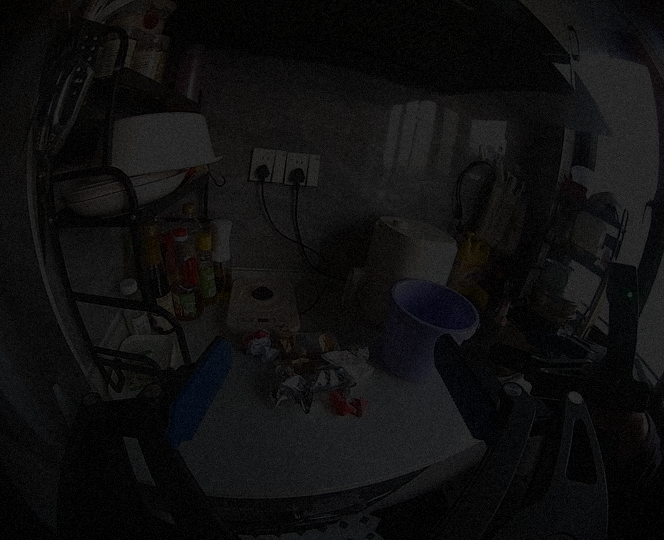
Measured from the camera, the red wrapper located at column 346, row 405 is 389 mm away.
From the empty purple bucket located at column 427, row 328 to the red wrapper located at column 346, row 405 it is 189 mm.
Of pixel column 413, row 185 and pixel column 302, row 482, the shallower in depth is pixel column 302, row 482.
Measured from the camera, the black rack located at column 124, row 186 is 195 mm away.
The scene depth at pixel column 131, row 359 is 255 mm.
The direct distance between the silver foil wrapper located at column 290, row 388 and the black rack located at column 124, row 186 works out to 378 mm.
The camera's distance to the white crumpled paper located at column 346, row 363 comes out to 467 mm.
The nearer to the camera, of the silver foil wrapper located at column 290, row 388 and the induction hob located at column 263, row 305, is the silver foil wrapper.
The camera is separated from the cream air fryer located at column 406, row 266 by 562 mm.
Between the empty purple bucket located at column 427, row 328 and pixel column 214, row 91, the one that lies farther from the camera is pixel column 214, row 91.
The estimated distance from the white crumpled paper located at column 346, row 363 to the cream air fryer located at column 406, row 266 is 253 mm.
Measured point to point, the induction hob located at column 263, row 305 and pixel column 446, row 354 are 558 mm apart.
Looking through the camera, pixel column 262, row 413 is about 370 mm away.
